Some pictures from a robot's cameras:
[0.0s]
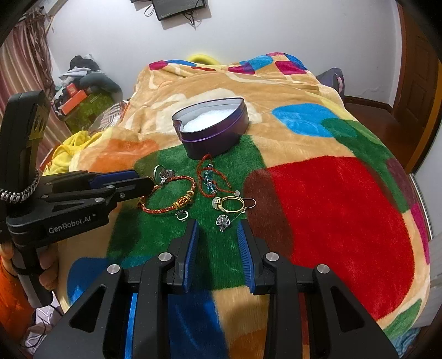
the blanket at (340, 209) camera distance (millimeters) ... 107
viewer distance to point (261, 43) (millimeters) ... 989
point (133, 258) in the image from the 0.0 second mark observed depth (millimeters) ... 113
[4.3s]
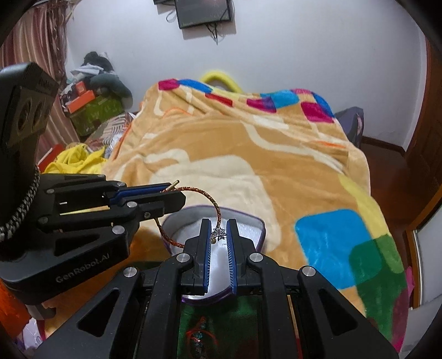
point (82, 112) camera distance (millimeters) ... 1122
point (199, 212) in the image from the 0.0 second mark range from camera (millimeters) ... 138
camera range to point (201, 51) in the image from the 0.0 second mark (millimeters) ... 1113
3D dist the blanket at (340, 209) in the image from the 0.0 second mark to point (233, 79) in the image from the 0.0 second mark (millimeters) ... 349
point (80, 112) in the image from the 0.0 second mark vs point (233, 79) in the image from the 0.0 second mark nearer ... point (233, 79) in the image from the 0.0 second mark
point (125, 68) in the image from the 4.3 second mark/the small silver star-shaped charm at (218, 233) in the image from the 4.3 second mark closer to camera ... small silver star-shaped charm at (218, 233) in the image from the 4.3 second mark
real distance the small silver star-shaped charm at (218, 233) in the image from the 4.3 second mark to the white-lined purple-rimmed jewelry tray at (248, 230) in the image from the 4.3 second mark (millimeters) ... 28
